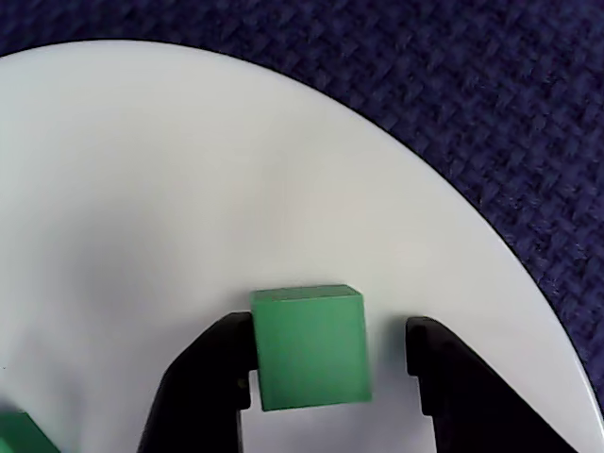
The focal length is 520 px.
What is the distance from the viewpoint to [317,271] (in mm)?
114

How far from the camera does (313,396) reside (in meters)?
0.10

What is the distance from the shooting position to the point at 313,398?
96mm

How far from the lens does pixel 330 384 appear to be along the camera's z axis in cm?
9.7

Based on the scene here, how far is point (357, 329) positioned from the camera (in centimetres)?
9.9

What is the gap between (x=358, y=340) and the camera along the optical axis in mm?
99

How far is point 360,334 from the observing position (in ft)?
0.33
